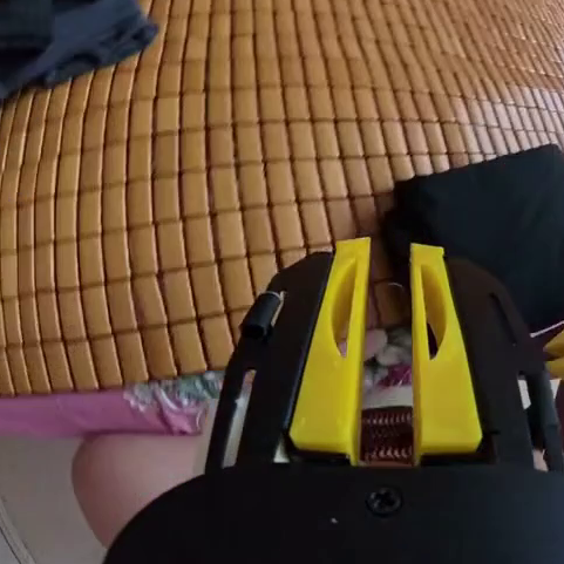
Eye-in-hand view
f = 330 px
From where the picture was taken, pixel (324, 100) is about 323 mm away.
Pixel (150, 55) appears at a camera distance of 315 mm.
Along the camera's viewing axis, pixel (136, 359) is 287 mm out.
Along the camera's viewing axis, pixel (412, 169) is 327 mm out.
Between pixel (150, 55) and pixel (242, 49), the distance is 106 mm.
